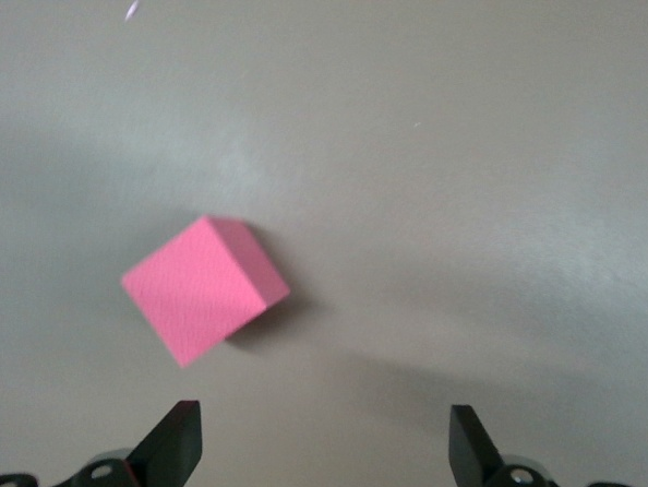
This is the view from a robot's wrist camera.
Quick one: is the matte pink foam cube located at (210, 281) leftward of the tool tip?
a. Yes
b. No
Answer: a
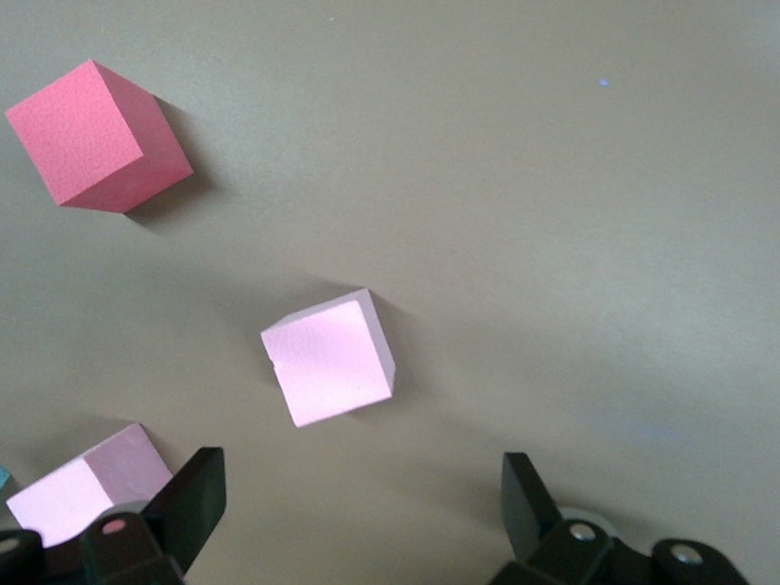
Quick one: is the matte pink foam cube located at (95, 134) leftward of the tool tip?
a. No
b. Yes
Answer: b
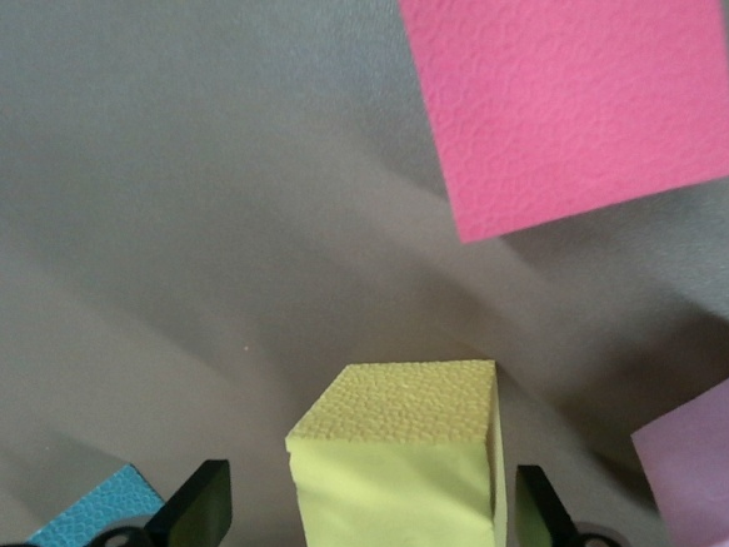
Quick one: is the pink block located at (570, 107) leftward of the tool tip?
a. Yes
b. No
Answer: b
